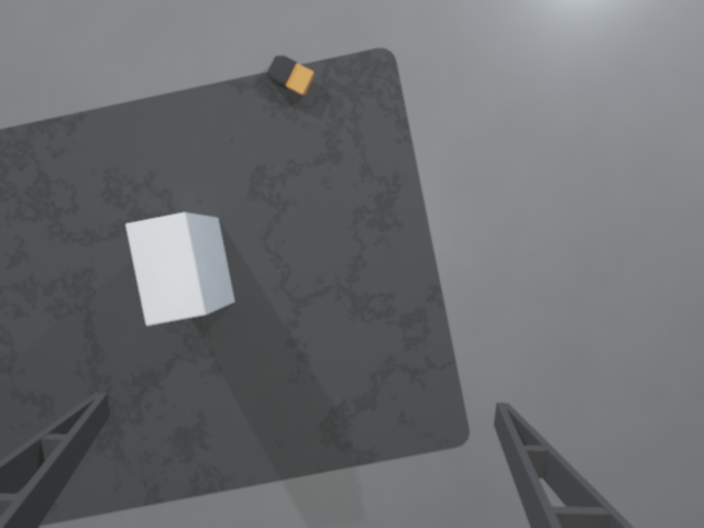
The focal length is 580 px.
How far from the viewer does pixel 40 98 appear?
0.477m

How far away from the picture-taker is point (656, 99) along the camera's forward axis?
1.516 feet

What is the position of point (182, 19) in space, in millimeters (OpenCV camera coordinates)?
(-138, -199, 471)

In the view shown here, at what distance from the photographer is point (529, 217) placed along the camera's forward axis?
469 mm

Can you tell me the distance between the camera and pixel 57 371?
48.5 cm

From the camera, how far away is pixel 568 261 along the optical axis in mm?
469

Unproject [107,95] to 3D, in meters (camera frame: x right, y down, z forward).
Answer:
(-0.200, -0.138, 0.475)

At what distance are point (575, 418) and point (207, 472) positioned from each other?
307mm

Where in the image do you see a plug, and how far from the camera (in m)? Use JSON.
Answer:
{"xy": [289, 75], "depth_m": 0.457}

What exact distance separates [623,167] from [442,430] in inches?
10.14

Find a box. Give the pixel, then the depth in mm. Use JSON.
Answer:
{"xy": [179, 266], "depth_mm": 392}

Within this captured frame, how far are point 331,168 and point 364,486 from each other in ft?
0.865

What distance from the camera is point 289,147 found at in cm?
47.2

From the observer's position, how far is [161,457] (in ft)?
1.591

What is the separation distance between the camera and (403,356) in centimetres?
47.6

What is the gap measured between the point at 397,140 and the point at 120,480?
1.196ft
